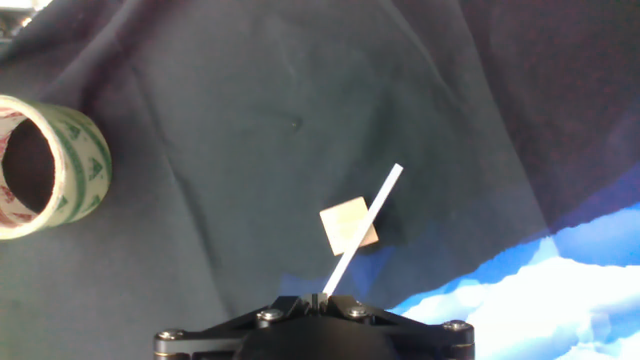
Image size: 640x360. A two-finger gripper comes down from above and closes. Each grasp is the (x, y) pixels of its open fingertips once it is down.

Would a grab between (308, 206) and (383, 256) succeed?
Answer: Yes

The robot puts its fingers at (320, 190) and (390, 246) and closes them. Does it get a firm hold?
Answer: Yes

